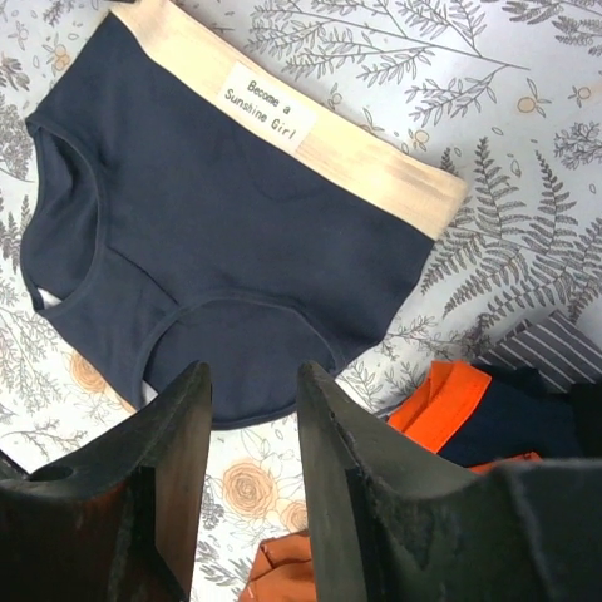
**Question:** Please say whether the tan waistband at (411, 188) lies to the right of the robot's hand.
**Answer:** yep

**Question:** How far in the gripper's pointing direction does the label lie beyond the fingertips (millimetres)? A rough figure will do. Use a full sentence.
**Answer:** Counting only the direction the gripper points, the label is ahead of the jaw tips by 233 millimetres.

**Question:** Does the underwear at (212, 256) appear on the right-hand side relative to the gripper?
**Answer:** nope

**Question:** Tool tip moves 100 millimetres along its heading. Still short of the underwear at (212, 256) afterwards?
**Answer:** yep

**Question:** how far do the fingers have to go forward to get to the tan waistband
Report lengths in millimetres. A rough figure will do. Use a full sentence.
**Answer:** The remaining forward travel before the fingers are even with the tan waistband is 166 millimetres.

